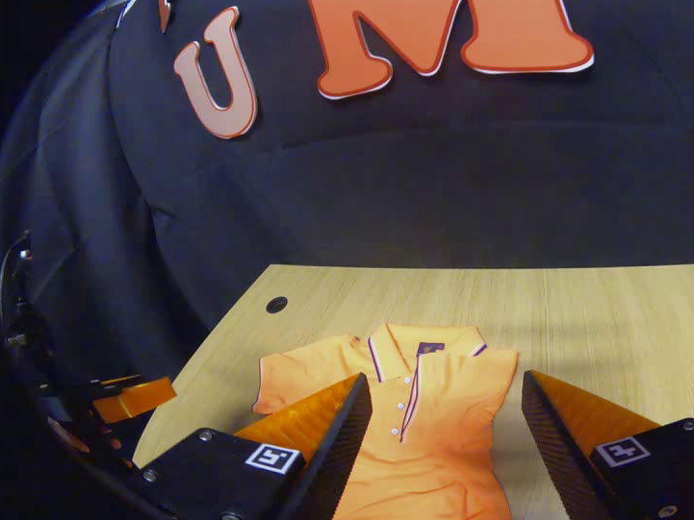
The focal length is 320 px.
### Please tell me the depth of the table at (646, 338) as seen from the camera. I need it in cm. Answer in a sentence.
The estimated depth of the table at (646, 338) from the camera is 26.0 centimetres.

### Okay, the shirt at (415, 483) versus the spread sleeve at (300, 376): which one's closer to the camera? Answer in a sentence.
In the comparison between the shirt at (415, 483) and the spread sleeve at (300, 376), the closer to the camera is the shirt.

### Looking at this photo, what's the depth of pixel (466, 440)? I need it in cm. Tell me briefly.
From the lens, pixel (466, 440) is about 28.1 centimetres away.

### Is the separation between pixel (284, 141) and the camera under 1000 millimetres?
yes

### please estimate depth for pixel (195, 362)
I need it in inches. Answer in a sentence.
Seen from the camera, pixel (195, 362) lies at a depth of 22.0 inches.

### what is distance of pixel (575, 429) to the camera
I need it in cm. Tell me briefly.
Pixel (575, 429) is at a depth of 7.0 centimetres.

